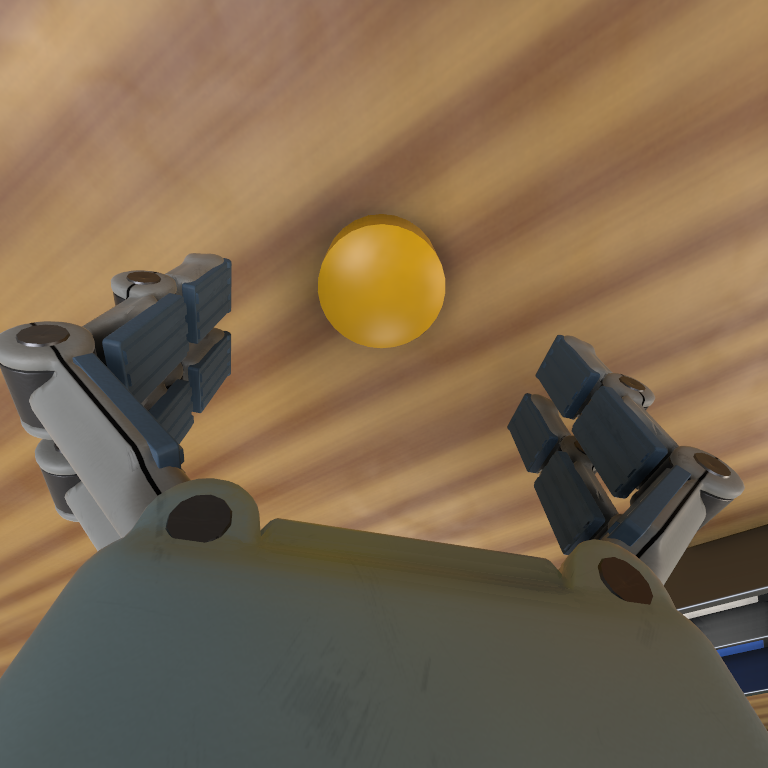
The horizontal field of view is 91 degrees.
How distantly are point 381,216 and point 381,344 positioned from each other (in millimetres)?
56

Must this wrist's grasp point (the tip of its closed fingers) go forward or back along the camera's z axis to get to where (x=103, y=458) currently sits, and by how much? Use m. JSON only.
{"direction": "back", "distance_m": 0.089}

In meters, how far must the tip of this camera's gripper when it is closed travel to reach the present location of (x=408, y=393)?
0.08

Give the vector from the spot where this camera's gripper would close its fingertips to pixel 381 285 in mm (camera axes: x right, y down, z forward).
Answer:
(-3, -29, 9)

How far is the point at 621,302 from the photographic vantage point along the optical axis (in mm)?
193

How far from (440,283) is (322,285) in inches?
2.00

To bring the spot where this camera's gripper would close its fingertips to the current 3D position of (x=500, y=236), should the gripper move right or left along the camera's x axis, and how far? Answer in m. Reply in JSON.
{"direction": "right", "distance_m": 0.052}

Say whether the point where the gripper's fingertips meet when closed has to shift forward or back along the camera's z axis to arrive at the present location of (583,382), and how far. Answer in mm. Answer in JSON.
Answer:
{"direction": "back", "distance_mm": 26}

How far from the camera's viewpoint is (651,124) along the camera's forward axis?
5.93 inches

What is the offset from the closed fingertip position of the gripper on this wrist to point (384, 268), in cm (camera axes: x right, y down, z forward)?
(-0.1, -3.5, 0.5)

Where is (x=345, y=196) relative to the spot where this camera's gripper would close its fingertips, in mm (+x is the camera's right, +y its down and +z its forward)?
(-18, -70, 15)

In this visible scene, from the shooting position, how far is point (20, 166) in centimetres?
15.6

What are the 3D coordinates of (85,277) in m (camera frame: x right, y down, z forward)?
(-0.145, -0.052, 0.182)

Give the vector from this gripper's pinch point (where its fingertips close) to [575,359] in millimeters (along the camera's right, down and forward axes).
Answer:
(64, 4, -19)

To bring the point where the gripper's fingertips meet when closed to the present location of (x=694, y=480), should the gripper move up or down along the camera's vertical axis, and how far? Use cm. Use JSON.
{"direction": "down", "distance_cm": 3.4}

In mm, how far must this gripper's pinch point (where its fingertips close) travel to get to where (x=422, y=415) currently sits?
93

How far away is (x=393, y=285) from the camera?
15.8 centimetres

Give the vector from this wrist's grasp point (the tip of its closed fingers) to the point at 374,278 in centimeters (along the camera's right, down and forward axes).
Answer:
(-0.5, -3.2, 0.7)

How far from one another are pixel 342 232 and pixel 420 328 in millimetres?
54

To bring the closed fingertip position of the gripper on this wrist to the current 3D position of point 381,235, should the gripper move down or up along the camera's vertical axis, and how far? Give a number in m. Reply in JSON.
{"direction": "up", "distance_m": 0.047}
